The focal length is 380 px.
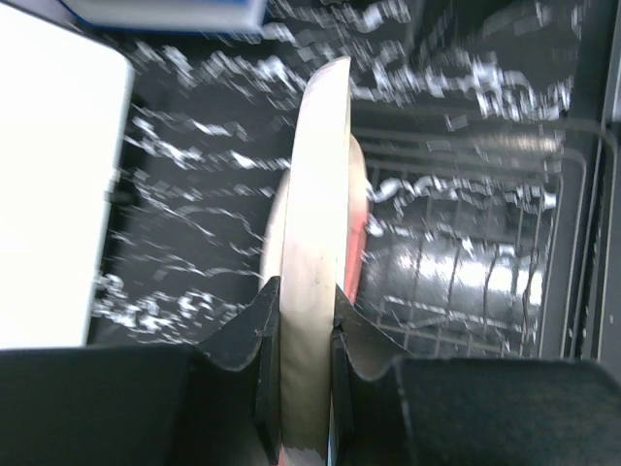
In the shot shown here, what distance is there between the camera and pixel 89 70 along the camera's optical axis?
45.8cm

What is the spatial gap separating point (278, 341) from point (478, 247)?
35.3 centimetres

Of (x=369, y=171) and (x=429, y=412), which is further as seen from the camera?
(x=369, y=171)

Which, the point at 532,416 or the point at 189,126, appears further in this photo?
the point at 189,126

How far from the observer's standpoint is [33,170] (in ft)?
1.41

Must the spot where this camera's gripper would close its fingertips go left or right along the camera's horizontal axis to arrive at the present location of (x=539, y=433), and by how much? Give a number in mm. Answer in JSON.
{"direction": "right", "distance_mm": 20}

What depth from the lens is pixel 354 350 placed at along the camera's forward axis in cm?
7.7

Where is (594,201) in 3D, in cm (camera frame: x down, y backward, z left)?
(-3.6, -38.6, -29.1)

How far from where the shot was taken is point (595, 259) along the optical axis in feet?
1.24

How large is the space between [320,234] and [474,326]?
34.1 centimetres

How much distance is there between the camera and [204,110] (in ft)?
1.64

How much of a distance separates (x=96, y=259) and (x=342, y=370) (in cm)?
48.8

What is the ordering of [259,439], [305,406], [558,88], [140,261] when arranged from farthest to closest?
1. [140,261]
2. [558,88]
3. [305,406]
4. [259,439]

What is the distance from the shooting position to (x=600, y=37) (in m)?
0.41

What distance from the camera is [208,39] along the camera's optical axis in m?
0.52

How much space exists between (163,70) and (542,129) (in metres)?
0.49

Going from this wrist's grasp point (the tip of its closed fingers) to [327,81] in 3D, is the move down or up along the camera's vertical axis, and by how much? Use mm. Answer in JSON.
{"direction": "up", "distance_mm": 75}

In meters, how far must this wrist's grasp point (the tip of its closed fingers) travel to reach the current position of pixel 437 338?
0.30

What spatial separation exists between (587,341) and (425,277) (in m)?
0.17

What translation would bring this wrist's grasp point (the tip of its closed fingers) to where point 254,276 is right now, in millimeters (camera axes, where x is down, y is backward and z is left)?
(28, -301, 66)

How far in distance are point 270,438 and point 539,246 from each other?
1.289 ft

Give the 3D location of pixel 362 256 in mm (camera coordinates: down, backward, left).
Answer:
(23, -425, -57)

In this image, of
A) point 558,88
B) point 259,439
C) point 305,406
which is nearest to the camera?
point 259,439

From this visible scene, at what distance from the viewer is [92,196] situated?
1.544 ft

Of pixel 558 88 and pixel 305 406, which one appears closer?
pixel 305 406

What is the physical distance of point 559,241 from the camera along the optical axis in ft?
1.27

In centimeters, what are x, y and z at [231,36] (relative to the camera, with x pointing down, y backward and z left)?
(-27.1, -50.8, 10.9)
